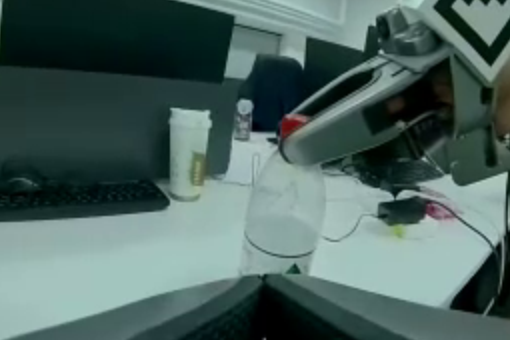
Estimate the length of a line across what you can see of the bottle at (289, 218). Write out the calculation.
Actual size ≈ 6.3 cm
Opposite edges: (249, 211), (322, 224)
Apparent size = √((322 - 249)² + (224 - 211)²) = 74 px
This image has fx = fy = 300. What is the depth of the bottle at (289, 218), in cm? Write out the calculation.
Distance from the camera = focal length · actual size / apparent size = 300 · 6.3 / 74 = 25.5 cm
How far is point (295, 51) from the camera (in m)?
4.258
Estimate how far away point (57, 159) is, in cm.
55.4
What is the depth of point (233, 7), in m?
3.557
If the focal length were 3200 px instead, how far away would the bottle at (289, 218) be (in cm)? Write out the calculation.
Distance from the camera = focal length · actual size / apparent size = 3200 · 6.3 / 74 = 272.4 cm
